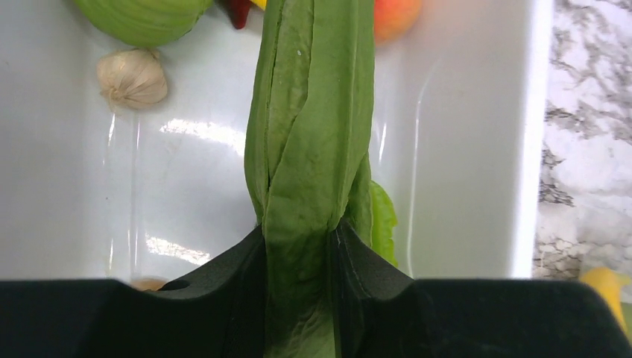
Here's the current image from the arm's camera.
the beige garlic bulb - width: 5 cm
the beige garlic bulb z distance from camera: 23 cm
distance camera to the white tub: 23 cm
